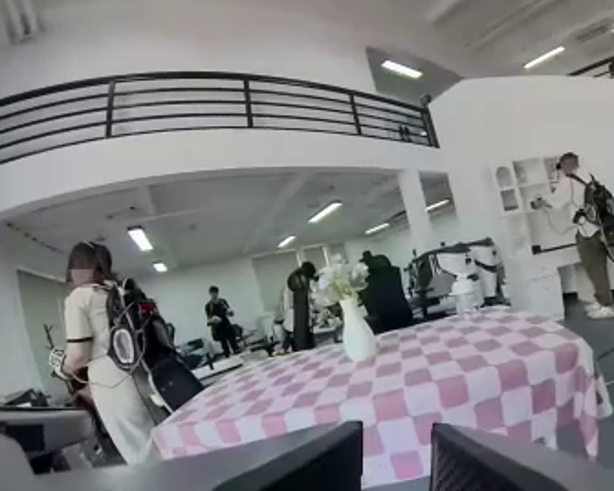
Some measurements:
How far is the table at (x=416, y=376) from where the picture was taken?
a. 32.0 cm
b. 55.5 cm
b
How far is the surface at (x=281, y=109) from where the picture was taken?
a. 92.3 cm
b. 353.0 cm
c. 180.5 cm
b
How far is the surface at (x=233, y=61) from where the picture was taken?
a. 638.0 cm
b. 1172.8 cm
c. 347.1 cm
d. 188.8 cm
c
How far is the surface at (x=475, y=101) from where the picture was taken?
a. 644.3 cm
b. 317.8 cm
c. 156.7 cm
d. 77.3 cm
b
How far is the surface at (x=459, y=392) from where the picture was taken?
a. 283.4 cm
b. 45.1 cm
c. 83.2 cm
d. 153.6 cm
b
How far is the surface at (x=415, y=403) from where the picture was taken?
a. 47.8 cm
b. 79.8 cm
a
